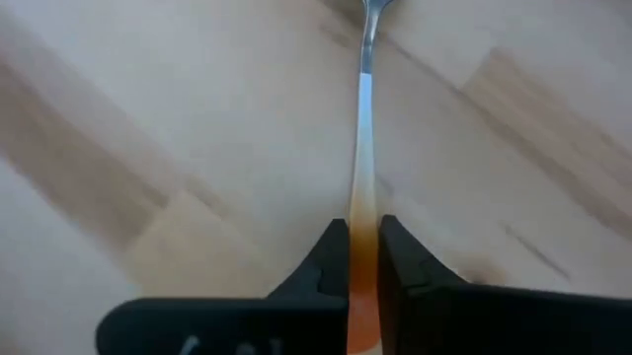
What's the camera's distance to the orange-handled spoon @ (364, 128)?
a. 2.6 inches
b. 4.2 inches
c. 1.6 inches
b.
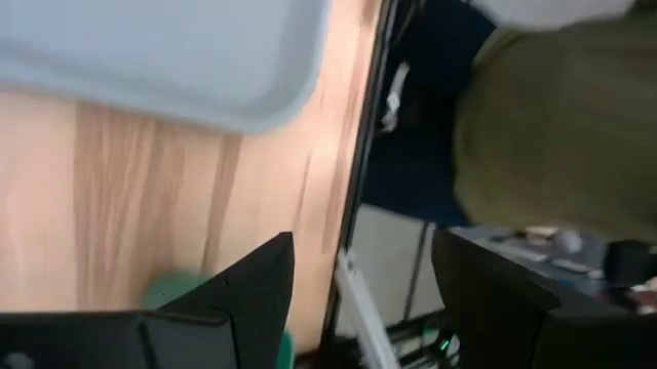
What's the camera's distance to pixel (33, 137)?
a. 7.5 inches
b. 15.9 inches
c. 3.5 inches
a.
